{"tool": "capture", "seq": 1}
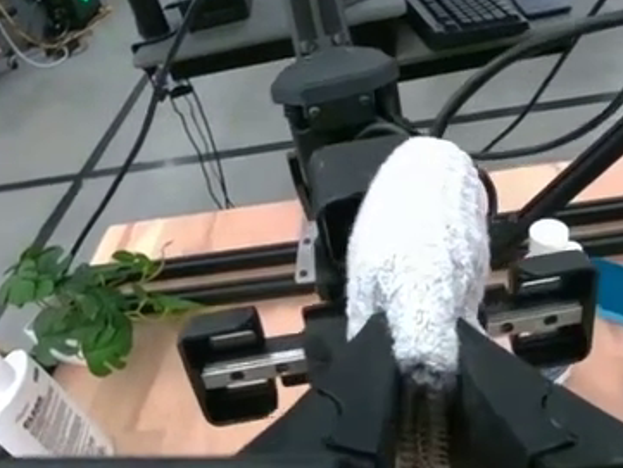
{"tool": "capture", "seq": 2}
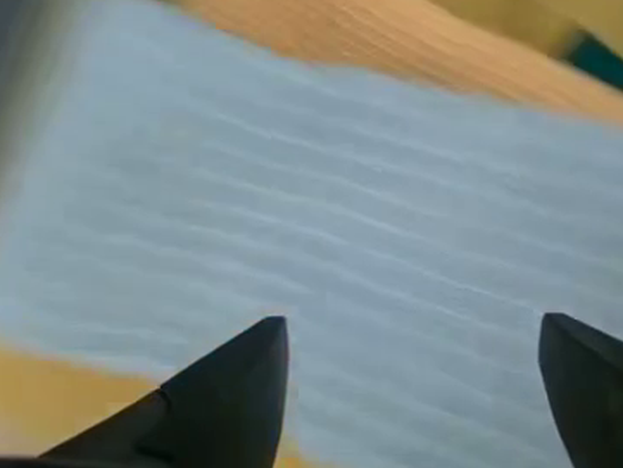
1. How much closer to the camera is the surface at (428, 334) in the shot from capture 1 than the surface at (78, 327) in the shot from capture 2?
2.2 inches.
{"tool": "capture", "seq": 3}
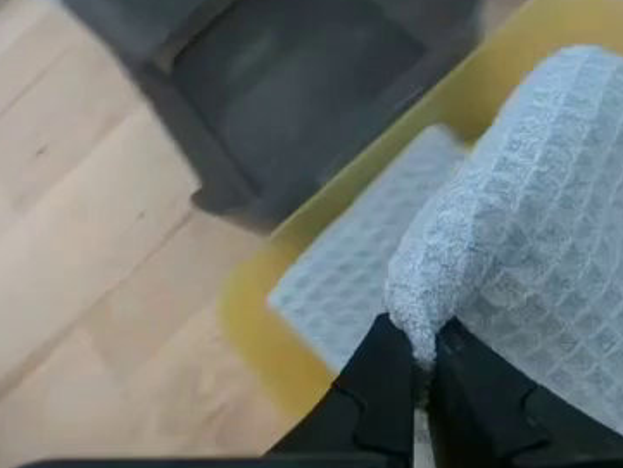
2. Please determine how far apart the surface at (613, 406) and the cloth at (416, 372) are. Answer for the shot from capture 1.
Approx. 17.8 inches.
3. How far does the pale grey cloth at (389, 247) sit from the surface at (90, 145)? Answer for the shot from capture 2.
Approx. 3.0 inches.
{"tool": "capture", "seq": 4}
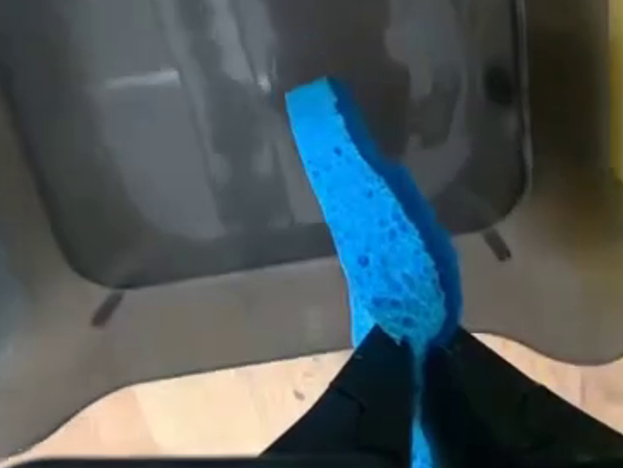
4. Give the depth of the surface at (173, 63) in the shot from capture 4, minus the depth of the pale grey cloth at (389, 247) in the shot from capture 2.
2.2 inches.
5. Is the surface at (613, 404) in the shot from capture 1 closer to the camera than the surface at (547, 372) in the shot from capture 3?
No.
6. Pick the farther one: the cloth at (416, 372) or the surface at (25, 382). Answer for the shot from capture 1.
The surface at (25, 382).
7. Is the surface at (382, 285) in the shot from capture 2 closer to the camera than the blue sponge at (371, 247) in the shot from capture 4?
No.
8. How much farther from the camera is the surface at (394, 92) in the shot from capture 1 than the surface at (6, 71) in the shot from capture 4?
3.5 inches.
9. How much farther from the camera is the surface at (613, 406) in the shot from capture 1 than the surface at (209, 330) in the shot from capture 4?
11.0 inches.
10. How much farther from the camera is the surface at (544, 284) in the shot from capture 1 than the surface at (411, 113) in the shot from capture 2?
3.9 inches.
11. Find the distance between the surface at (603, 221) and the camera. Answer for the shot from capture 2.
Approx. 5.0 inches.
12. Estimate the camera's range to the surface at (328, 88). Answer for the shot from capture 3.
Approx. 12.5 inches.
